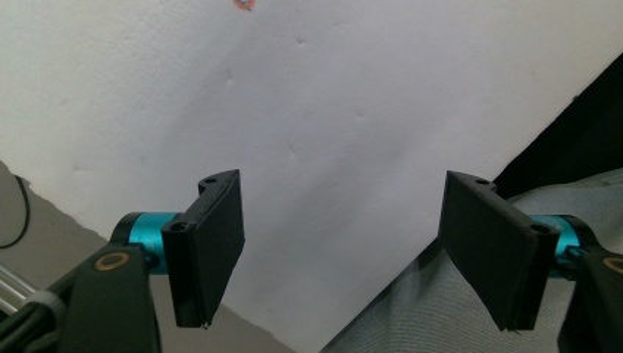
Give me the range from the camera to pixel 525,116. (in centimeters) 15.9 cm
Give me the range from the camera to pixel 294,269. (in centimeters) 17.3 cm
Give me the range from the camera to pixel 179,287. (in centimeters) 7.1 cm
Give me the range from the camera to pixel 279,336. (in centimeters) 17.9 cm
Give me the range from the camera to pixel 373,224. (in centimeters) 16.8 cm
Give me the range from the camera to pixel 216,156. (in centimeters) 16.2 cm
